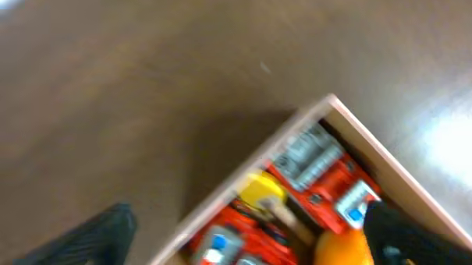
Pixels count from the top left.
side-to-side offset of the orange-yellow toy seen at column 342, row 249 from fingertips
Right 79 mm.
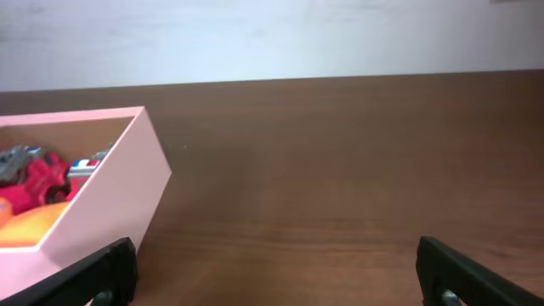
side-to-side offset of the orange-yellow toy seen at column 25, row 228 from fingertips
Left 213 mm.
